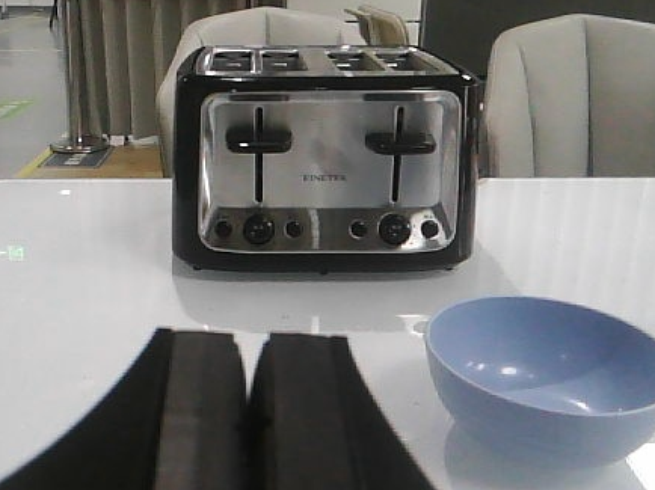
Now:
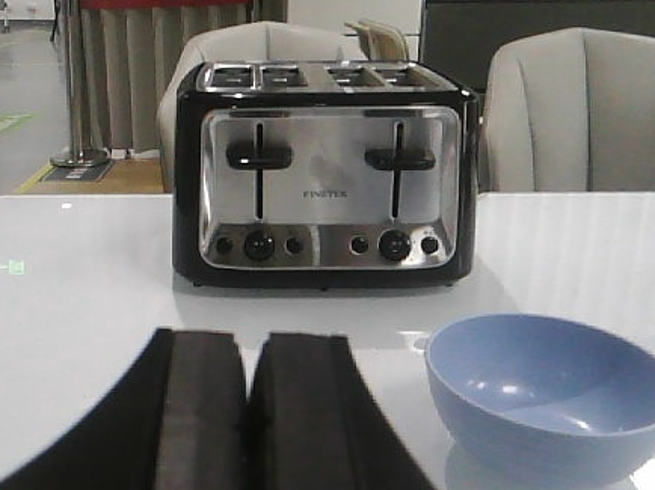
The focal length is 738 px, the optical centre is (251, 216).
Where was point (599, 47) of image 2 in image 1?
[600, 33]
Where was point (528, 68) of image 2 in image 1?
[529, 54]
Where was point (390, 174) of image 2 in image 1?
[390, 158]
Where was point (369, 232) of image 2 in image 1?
[368, 216]
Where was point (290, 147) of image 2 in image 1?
[290, 130]
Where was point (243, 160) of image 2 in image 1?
[243, 144]
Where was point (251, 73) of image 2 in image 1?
[250, 57]
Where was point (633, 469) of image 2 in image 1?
[631, 450]
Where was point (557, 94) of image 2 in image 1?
[558, 80]
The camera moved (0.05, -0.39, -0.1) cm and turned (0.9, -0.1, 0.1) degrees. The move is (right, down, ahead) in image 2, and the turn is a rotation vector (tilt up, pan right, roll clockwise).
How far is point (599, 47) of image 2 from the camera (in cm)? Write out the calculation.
Same point in image 1: (600, 33)
Lens distortion: small
With the camera's turn undone = (600, 33) rotated by (-0.9, 0.1, -0.1) degrees = (600, 45)
Shift in y = 45 - 47 = -2 px, too small to triangulate
Estimated depth ≈ 139.1 cm
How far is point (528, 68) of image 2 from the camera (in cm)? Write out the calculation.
Same point in image 1: (529, 54)
Lens distortion: small
With the camera's turn undone = (529, 54) rotated by (-0.9, 0.1, -0.1) degrees = (529, 66)
Shift in y = 66 - 68 = -2 px, too small to triangulate
Estimated depth ≈ 135.8 cm
